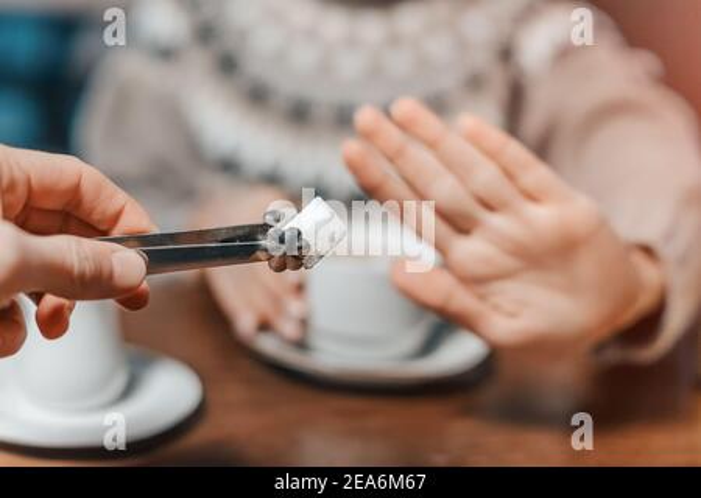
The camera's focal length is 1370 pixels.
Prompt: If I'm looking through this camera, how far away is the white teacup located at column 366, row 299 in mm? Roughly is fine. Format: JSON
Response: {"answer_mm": 742}

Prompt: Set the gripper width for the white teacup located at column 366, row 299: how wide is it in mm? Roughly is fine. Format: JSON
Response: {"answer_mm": 71}

